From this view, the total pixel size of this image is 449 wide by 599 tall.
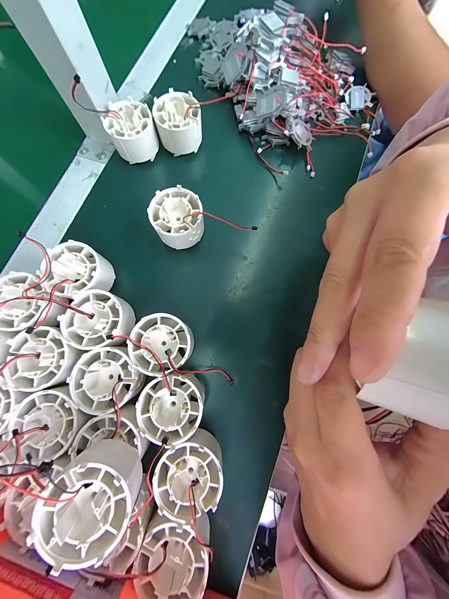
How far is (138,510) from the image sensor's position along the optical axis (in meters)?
0.150

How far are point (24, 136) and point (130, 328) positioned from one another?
0.693 m

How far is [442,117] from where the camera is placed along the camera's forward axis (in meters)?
0.145

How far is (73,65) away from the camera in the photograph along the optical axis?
0.182 m

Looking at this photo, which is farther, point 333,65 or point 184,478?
point 333,65

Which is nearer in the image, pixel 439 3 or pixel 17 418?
pixel 17 418

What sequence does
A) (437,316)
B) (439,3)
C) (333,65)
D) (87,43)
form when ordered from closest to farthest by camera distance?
1. (437,316)
2. (87,43)
3. (333,65)
4. (439,3)

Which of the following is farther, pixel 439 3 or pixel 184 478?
pixel 439 3

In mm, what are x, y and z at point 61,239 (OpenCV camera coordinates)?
(-183, -68, 227)

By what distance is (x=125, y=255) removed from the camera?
229 millimetres

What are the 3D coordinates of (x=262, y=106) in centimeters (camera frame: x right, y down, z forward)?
(4.3, -21.9, 22.9)

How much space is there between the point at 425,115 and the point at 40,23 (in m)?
0.307

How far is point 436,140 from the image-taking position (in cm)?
12.5

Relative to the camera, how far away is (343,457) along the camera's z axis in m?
0.087

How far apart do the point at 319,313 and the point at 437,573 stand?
0.753 feet

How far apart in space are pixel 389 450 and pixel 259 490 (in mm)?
137

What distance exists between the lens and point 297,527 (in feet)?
0.463

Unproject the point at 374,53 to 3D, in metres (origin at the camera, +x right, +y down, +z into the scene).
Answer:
(0.192, -0.315, 0.259)

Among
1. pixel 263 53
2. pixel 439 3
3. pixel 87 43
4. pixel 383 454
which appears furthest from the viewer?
pixel 439 3

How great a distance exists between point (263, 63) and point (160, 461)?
0.413 m

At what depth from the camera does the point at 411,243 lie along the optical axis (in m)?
0.067

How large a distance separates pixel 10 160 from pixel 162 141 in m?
0.575

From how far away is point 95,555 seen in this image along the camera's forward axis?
0.115 m
